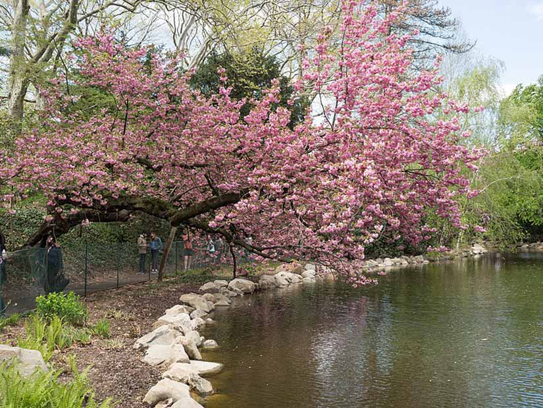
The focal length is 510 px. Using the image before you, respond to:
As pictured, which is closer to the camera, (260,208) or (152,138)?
(260,208)

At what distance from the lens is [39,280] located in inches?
412

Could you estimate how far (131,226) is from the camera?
21016 millimetres

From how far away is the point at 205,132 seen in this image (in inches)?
441

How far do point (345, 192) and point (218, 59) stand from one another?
1450cm

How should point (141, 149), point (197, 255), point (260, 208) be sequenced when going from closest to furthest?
point (260, 208) → point (141, 149) → point (197, 255)

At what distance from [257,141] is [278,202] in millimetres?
1320

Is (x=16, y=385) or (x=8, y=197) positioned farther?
(x=8, y=197)

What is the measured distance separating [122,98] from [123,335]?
18.6 feet

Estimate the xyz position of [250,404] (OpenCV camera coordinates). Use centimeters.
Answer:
(-28, 262, 669)

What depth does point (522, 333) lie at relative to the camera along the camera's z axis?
1023cm

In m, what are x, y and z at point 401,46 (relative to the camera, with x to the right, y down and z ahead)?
(2.49, -3.02, 9.80)

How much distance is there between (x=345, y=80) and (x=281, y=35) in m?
8.52

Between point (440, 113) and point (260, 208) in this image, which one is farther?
point (440, 113)

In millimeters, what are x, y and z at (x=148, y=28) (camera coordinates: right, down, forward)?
(-5774, -8214, 23953)

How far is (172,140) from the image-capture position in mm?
12617

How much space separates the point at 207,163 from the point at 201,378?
17.7 feet

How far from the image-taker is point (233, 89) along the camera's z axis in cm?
1923

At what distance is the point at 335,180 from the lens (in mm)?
8523

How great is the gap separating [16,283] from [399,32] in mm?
22276

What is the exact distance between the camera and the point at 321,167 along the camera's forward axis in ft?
32.2

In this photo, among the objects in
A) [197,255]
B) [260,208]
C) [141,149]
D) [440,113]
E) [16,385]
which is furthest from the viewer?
[440,113]

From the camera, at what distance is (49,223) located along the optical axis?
1270 centimetres
